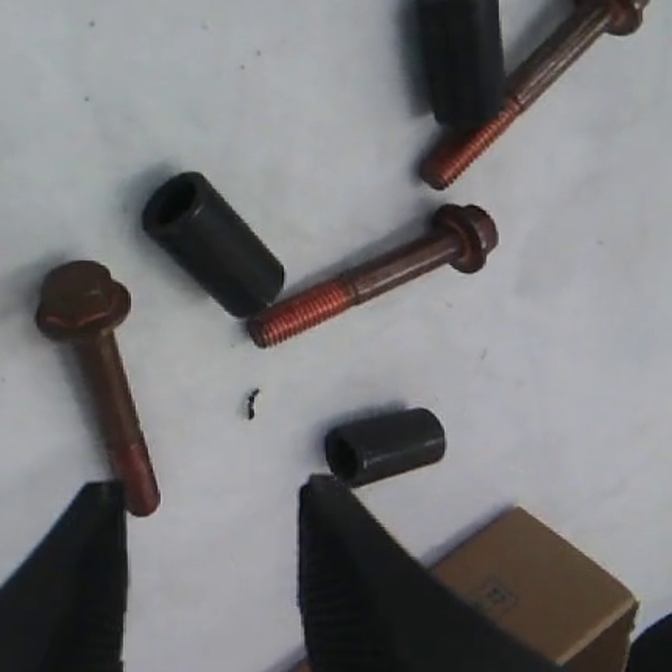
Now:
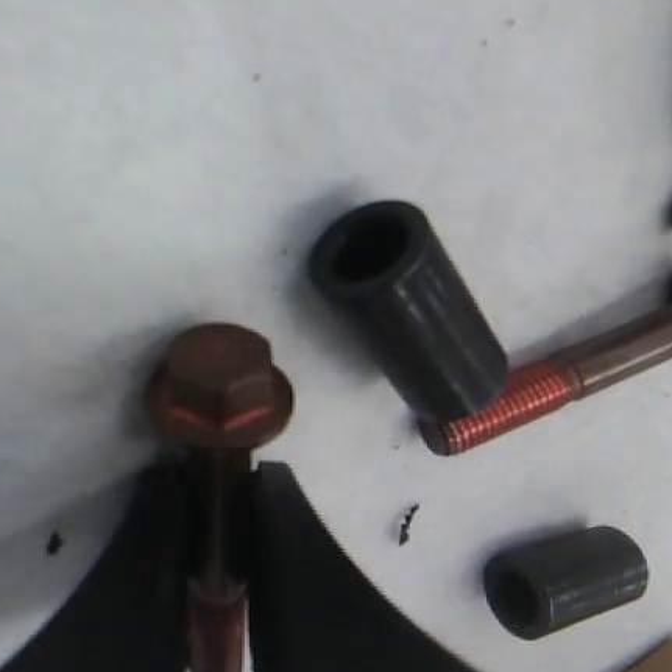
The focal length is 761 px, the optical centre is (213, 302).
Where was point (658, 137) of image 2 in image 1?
[394, 118]
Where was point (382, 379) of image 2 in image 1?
[207, 293]
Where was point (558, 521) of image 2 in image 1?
[382, 405]
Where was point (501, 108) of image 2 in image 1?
[265, 107]
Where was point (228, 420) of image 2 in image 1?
[80, 319]
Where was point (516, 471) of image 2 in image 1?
[334, 364]
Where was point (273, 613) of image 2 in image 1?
on the gripper
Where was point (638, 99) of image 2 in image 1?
[371, 93]
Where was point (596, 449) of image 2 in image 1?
[398, 347]
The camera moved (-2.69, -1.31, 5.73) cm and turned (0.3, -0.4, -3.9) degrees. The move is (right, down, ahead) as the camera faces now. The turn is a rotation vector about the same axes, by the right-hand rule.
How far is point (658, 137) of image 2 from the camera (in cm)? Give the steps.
Match in image 1: (394, 118)
Lens distortion: small
Corrected for the turn = (394, 118) rotated by (-0.3, 0.4, 3.9) degrees = (411, 135)
Parallax in x = 411 - 658 = -247 px
Pixels from centre = 411 - 213 = 198 px
Depth = (focal length * move right - pixels from centre * move ahead) / parallax = (761 * (-2.69) - 198 * 5.73) / (-247) = (-2047.09 - 1134.54) / (-247) = -3181.63 / (-247) = 12.9 cm
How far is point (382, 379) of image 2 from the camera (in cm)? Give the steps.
Match in image 1: (207, 293)
Lens distortion: small
Corrected for the turn = (207, 293) rotated by (-0.3, 0.4, 3.9) degrees = (213, 297)
Parallax in x = 213 - 382 = -169 px
Pixels from centre = 213 - 213 = 0 px
Depth = (focal length * move right - pixels from centre * move ahead) / parallax = (761 * (-2.69) - 0 * 5.73) / (-169) = (-2047.09 - 0) / (-169) = -2047.09 / (-169) = 12.1 cm
